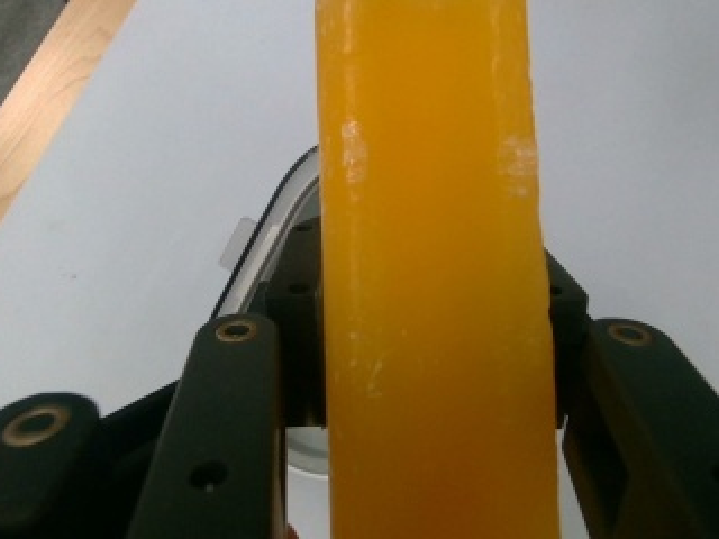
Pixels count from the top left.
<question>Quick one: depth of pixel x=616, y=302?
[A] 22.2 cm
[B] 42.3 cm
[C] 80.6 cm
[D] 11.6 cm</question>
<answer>A</answer>
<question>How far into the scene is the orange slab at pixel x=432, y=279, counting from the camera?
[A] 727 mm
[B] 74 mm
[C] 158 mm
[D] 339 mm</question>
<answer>B</answer>
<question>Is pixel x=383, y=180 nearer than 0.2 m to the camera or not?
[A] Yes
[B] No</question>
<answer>A</answer>
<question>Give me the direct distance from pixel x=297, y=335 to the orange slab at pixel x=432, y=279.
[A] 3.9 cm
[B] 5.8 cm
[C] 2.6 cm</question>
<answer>C</answer>
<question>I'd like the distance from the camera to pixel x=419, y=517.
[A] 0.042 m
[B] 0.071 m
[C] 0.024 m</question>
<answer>B</answer>
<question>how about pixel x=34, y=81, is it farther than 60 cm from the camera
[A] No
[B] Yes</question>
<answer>A</answer>
